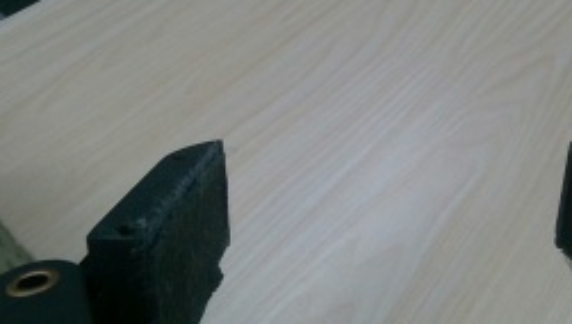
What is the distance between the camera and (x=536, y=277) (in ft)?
0.821

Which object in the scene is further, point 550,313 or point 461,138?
point 461,138

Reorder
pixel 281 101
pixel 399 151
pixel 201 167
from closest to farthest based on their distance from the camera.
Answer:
1. pixel 201 167
2. pixel 399 151
3. pixel 281 101

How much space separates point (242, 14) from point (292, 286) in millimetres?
234

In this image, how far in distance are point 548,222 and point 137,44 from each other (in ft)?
1.035

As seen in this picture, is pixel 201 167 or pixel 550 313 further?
pixel 550 313

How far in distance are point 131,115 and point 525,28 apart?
30.1cm

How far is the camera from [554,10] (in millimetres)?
376

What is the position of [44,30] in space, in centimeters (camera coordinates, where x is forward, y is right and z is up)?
(41.2, -18.8, 10.4)

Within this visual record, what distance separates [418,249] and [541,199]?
83mm

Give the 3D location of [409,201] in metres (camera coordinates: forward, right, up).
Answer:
(0.285, 0.073, -0.023)

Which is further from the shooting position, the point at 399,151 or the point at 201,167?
the point at 399,151

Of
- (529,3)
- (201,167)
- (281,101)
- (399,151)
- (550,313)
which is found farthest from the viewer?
(529,3)

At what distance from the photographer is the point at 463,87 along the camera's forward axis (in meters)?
0.335

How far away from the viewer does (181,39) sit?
1.279 ft

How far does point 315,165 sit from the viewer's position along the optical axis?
30.7 centimetres

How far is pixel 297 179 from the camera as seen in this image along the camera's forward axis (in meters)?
0.303

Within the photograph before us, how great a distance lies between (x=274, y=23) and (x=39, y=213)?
21.0 cm

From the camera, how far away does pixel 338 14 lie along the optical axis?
15.50 inches

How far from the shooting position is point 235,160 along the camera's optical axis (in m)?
0.316

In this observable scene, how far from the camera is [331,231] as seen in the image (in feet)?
0.917

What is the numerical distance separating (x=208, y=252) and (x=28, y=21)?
1.307ft

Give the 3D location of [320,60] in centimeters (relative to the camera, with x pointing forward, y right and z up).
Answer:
(36.3, 2.6, 7.5)
